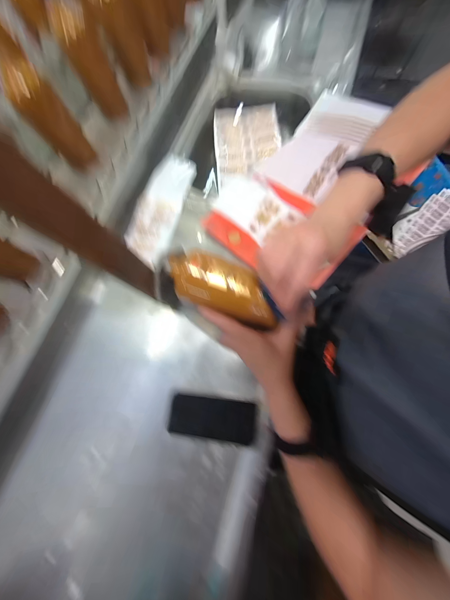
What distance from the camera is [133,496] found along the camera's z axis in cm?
33.1

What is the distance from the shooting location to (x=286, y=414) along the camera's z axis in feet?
0.84

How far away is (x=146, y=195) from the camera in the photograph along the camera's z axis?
1.549 ft

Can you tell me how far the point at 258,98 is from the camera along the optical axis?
574 mm

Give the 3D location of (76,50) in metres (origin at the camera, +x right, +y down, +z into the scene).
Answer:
(-0.314, -0.528, 0.402)

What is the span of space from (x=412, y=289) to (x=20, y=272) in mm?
656

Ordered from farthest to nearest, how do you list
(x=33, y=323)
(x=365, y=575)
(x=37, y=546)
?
(x=37, y=546) → (x=33, y=323) → (x=365, y=575)

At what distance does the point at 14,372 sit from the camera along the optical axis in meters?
0.35

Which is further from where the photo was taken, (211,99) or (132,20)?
(211,99)

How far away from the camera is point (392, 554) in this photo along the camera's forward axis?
188mm

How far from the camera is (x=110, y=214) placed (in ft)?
1.51

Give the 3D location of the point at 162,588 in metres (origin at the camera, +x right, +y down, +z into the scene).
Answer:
(-0.122, 0.557, 0.367)

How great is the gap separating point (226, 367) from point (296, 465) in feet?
0.56

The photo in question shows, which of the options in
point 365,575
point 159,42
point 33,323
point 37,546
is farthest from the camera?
point 159,42

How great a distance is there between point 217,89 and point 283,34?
0.853 feet

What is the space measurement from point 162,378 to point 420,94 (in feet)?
1.77

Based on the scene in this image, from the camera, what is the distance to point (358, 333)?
0.709 feet

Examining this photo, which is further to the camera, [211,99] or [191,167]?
[211,99]

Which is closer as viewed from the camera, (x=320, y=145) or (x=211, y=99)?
(x=320, y=145)

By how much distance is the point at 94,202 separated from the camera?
45.2 centimetres

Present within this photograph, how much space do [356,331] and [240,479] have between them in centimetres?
29.0

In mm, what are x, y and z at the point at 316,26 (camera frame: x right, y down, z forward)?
(271, -806, 561)

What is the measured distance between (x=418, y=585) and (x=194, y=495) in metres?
0.26
